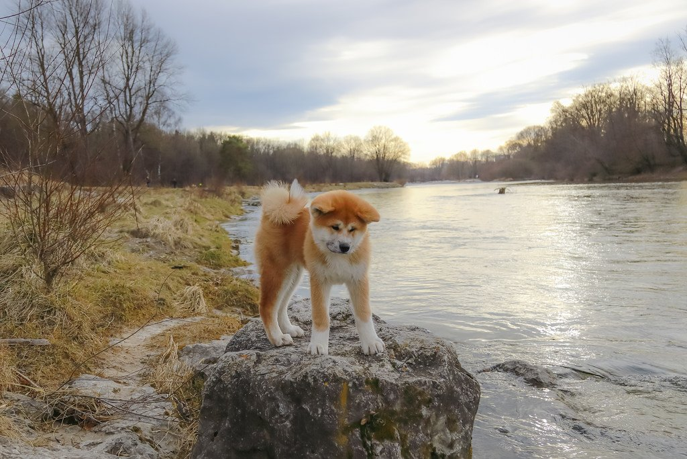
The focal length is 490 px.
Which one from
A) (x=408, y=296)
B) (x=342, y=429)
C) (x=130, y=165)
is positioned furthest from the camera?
(x=408, y=296)

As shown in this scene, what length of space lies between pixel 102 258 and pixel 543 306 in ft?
28.1

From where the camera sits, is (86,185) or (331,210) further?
(86,185)

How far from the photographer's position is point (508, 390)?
19.6ft

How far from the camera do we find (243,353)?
3.78 metres

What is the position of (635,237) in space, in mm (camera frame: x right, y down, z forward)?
(10087, 278, 16906)

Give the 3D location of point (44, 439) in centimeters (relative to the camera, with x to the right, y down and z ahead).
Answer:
(-227, 159, 372)

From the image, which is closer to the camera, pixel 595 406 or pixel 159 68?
pixel 595 406

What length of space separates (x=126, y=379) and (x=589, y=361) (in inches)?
240

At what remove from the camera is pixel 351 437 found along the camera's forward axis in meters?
3.33

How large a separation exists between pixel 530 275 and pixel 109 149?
1021cm

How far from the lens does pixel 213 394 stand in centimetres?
359

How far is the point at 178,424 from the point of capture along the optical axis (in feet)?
14.0

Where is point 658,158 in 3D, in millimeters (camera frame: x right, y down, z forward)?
(36664, -8278, 57000)

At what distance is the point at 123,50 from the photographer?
4034cm

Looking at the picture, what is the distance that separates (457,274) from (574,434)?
8.07 metres

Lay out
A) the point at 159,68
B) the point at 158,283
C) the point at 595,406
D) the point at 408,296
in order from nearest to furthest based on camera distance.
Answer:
the point at 595,406 < the point at 158,283 < the point at 408,296 < the point at 159,68

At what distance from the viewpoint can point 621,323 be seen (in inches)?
336

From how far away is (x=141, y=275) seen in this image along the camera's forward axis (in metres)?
9.02

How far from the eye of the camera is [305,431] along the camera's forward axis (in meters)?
3.34

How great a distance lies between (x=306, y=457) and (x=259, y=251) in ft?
5.70

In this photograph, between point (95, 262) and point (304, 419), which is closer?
point (304, 419)

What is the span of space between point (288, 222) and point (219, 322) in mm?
3934
